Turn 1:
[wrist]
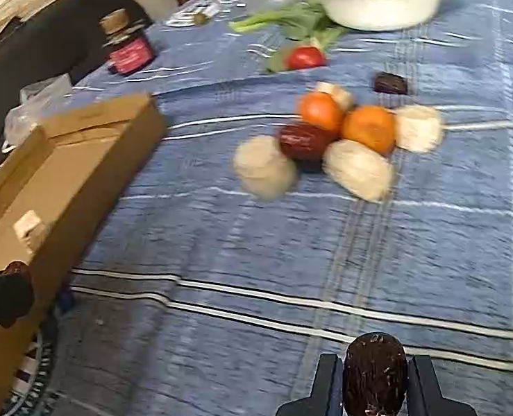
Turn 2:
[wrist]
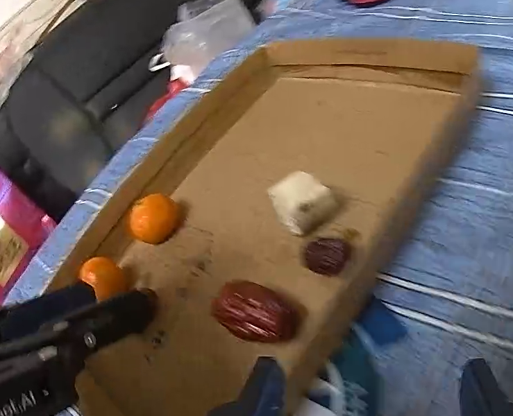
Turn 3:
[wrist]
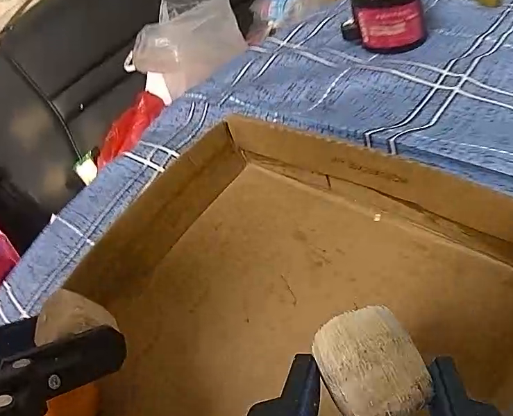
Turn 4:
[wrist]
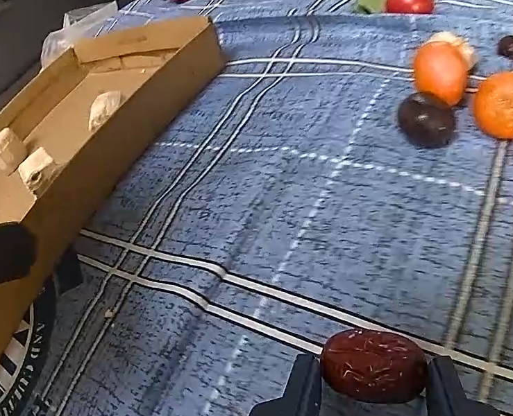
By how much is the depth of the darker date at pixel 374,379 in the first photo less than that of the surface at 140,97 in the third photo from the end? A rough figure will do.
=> 101 cm
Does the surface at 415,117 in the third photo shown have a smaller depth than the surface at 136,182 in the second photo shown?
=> yes
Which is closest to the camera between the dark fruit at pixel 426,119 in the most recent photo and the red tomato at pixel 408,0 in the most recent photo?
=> the dark fruit
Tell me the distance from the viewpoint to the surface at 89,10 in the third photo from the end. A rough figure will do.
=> ~106 cm
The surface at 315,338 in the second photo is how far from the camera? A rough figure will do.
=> ~17 cm
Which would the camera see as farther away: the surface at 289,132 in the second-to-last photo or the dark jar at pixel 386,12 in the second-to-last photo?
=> the dark jar at pixel 386,12 in the second-to-last photo
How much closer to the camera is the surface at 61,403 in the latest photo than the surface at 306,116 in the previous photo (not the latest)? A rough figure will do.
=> 13 cm
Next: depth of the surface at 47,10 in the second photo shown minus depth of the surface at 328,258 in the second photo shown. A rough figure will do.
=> ~91 cm
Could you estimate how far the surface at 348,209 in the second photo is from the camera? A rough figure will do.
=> ~24 cm
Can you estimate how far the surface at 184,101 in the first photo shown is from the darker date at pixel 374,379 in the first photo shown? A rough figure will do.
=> ~35 cm
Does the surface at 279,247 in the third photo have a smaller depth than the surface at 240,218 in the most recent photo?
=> no
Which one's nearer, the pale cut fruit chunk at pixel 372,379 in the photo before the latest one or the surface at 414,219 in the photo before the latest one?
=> the pale cut fruit chunk at pixel 372,379 in the photo before the latest one
